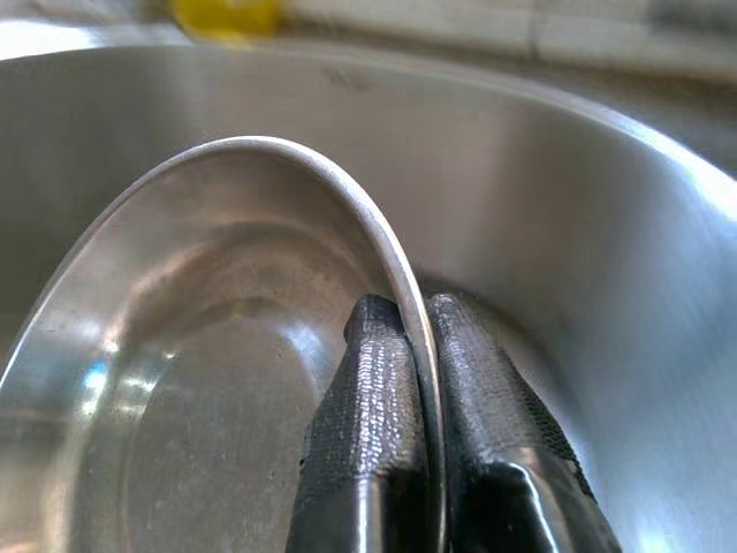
What's the range from the camera to the spot at pixel (389, 341)?
Options: 7 cm | 4 cm
7 cm
Estimate the camera's range to the spot at pixel (679, 180).
Options: 12 cm | 4 cm | 22 cm | 7 cm
22 cm
What's the camera depth reading for the spot at pixel (270, 255)?
Options: 16 cm | 34 cm
16 cm
